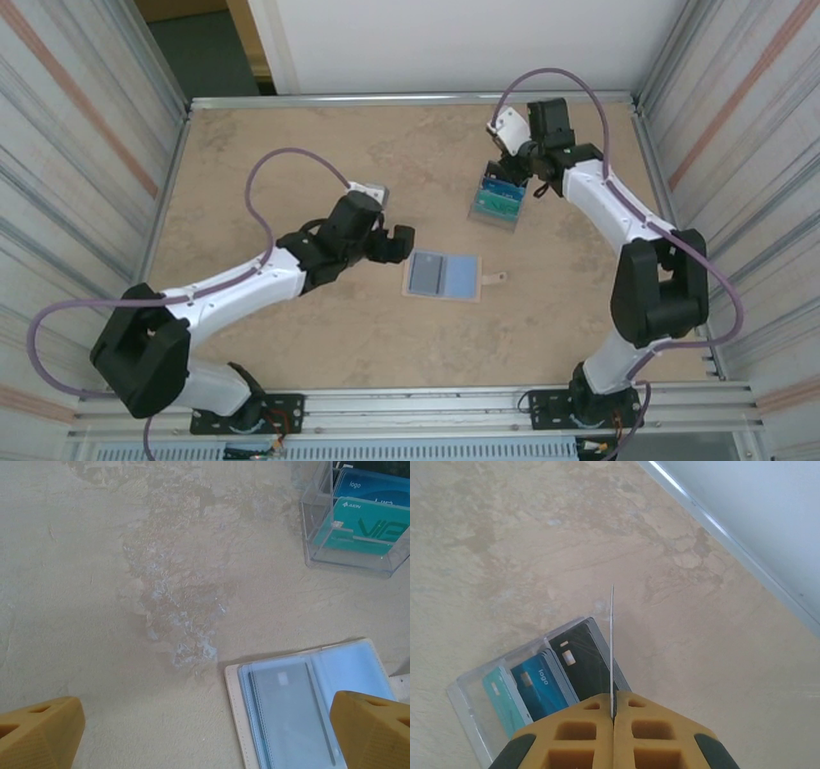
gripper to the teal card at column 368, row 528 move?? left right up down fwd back 0.176 metres to the right, 0.037 metres up and 0.210 metres forward
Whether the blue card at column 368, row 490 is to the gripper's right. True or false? true
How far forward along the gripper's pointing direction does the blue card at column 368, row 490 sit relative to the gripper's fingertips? 0.220 metres
